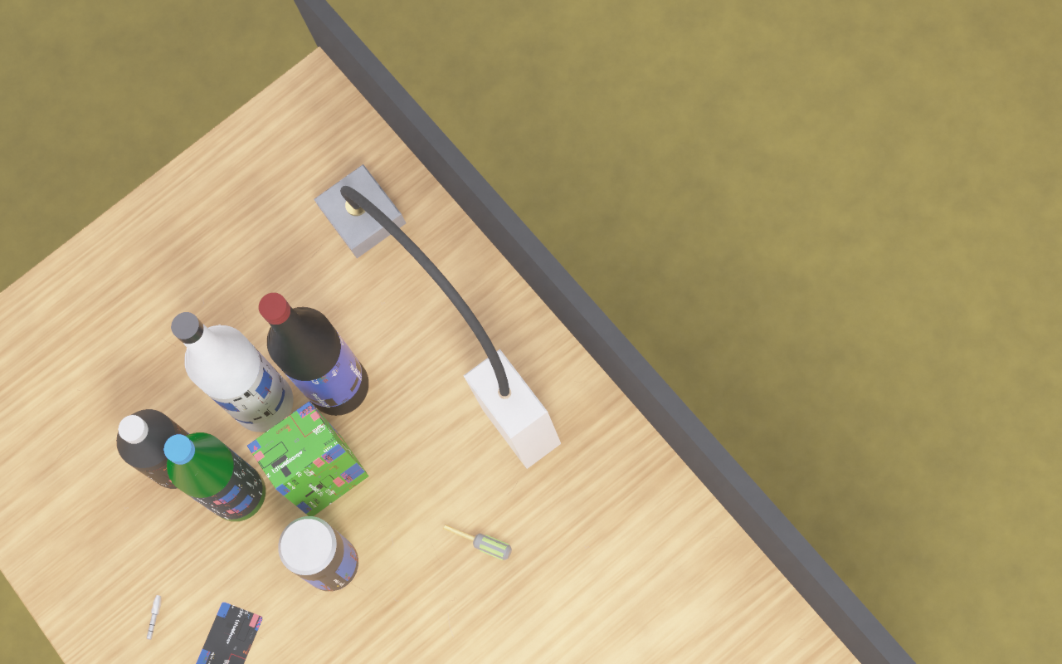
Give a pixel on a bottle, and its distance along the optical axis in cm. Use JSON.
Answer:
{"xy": [314, 356], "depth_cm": 183.0}

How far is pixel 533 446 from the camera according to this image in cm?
190.5

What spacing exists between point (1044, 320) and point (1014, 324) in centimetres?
4.9

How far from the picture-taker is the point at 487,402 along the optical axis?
184.2cm

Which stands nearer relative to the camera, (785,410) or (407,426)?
(407,426)

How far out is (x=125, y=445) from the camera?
1.898 metres

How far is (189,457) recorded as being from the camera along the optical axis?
70.54 inches

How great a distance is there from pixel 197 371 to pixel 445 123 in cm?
127.4

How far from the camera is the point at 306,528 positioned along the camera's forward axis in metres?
1.851

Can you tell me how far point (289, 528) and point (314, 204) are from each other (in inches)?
17.93

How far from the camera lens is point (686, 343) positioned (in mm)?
2830

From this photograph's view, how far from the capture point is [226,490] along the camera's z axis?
73.82 inches

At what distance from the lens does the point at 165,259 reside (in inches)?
82.99

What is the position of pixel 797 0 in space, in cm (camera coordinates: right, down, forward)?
(48.0, -59.6, 300.2)

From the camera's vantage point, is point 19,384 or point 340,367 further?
point 19,384

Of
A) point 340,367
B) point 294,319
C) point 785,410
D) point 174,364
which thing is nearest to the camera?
point 294,319

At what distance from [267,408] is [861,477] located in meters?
1.153

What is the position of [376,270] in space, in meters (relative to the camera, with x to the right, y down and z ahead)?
(-0.192, -0.076, 2.068)
